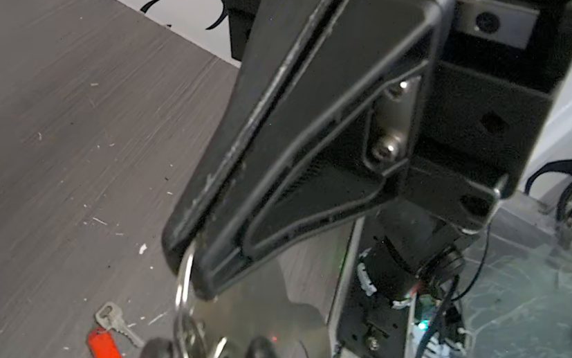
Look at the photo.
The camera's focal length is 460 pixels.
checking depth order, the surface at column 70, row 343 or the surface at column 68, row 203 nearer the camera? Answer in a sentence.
Between the surface at column 70, row 343 and the surface at column 68, row 203, the lens is nearest to the surface at column 70, row 343.
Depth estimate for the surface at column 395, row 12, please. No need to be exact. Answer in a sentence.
The photo places the surface at column 395, row 12 at a depth of 114 mm.
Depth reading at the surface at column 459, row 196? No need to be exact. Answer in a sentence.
From the viewpoint of this photo, the surface at column 459, row 196 is 152 mm away.
